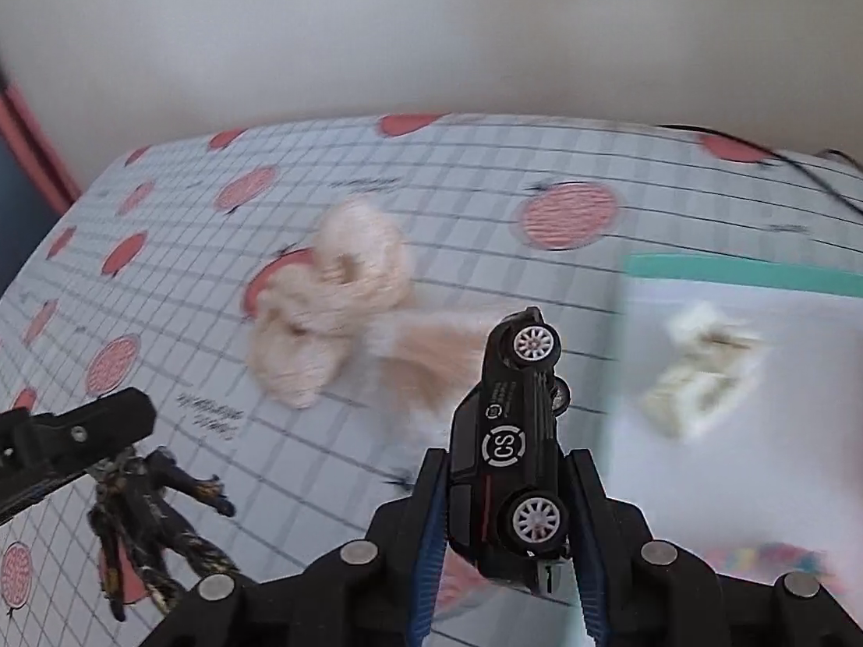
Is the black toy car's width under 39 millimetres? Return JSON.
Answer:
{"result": true}
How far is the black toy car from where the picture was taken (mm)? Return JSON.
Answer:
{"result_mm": 97}
